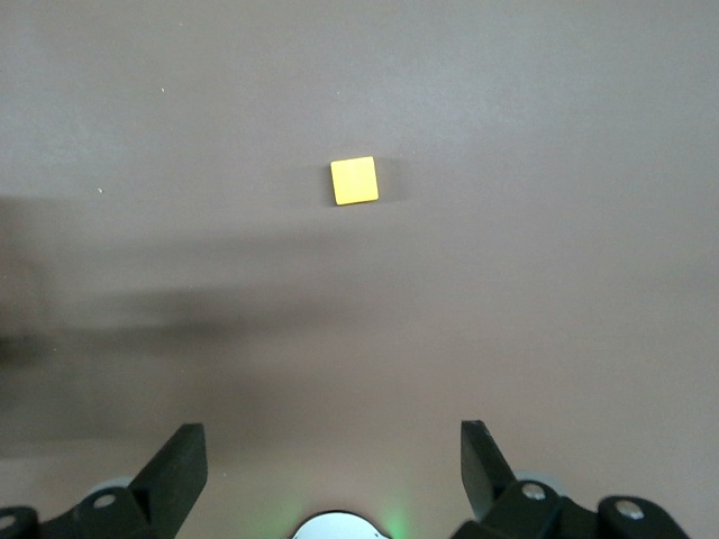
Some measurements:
the point at (48,207) camera range:
55 cm
the point at (181,234) depth from viewpoint:
56 cm
the point at (42,216) depth value:
55 cm
the point at (129,267) distance from viewpoint:
57 cm
